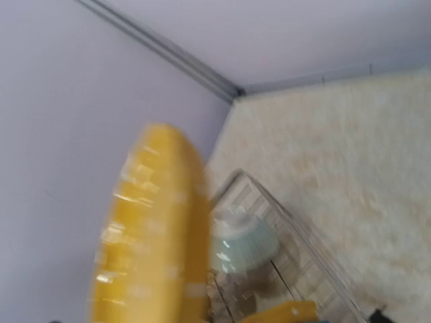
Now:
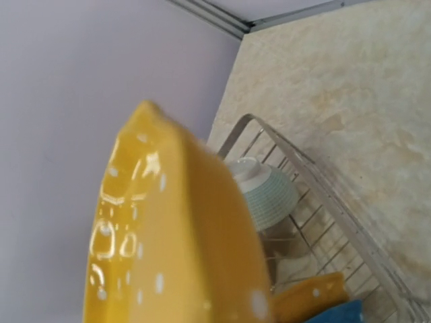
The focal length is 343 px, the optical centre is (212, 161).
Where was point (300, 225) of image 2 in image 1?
[279, 269]
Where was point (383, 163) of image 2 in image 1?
[350, 218]
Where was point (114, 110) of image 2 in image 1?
[114, 158]
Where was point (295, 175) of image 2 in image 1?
[276, 225]
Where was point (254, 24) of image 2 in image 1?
[243, 89]
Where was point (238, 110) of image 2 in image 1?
[226, 165]
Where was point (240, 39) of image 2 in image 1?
[230, 103]
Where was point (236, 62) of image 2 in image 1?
[225, 123]
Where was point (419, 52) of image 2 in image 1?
[383, 127]
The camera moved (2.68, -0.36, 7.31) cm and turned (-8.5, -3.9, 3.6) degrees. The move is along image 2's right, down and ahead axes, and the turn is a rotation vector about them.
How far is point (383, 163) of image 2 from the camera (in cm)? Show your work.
In image 1: (350, 218)
Lens distortion: too large to triangulate
Depth by eye ~ 36.2 cm
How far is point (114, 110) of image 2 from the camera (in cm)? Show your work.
In image 1: (114, 158)
Lens distortion: small
Corrected for the turn = (114, 158) rotated by (8.5, 3.9, -3.6) degrees = (136, 113)
Parallax in x = 136 - 114 = 22 px
Pixels from centre = 136 - 212 = -76 px
Depth = (focal length * move right - pixels from centre * move ahead) / parallax = (343 * 2.68 - (-76) * 7.31) / 22 = (919.24 - (-555.56)) / 22 = 1474.8 / 22 = 67.0 cm
